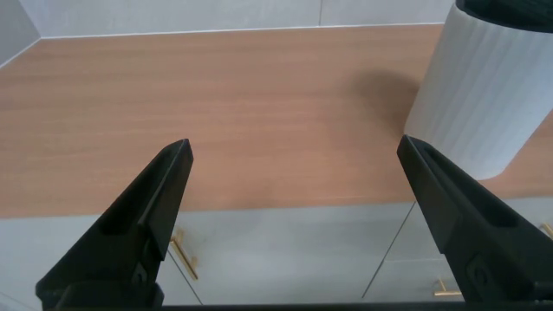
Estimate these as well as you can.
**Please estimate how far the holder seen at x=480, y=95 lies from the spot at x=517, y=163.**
Somewhere around 17.0 centimetres.

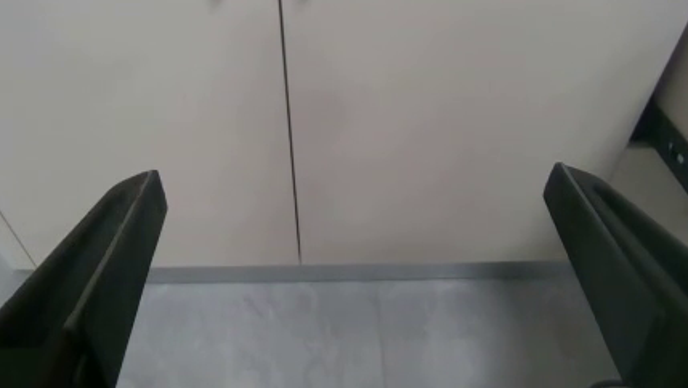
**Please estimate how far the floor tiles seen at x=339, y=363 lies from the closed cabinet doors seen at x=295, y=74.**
Somewhere around 46.2 centimetres.

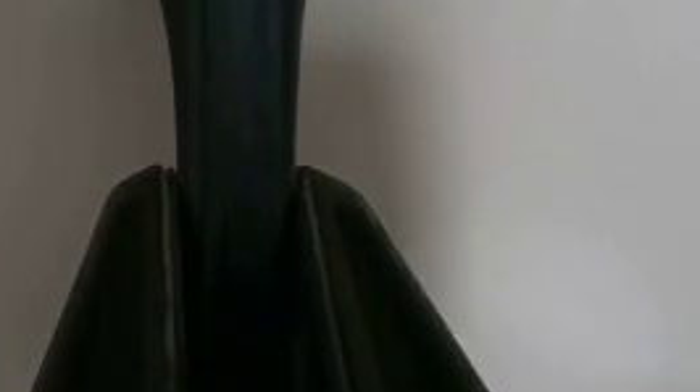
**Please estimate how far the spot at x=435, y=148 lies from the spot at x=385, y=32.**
Somewhere around 2.4 centimetres.

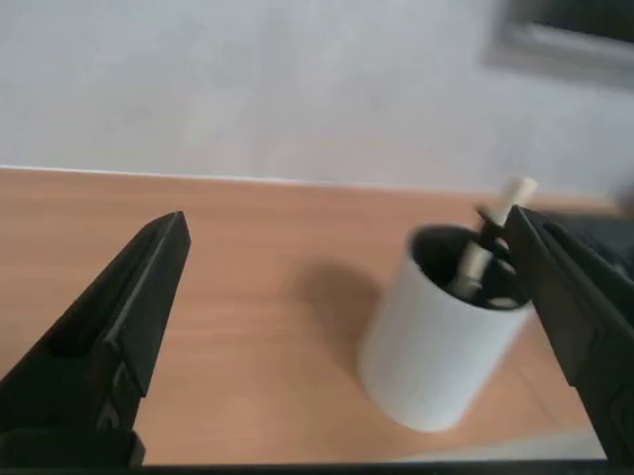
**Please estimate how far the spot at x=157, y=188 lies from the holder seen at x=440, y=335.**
Somewhere around 54.6 centimetres.

